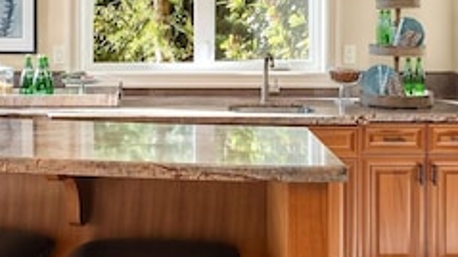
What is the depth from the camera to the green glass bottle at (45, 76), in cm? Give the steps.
Edge pixels: (41, 55), (45, 93)
Actual size across the line of sight ≈ 21.1 cm
Apparent size = √((45 - 41)² + (93 - 55)²) = 38 px
Focal length ≈ 750 px
Depth = focal length · actual size / apparent size = 750 · 21.1 / 38 = 416.4 cm
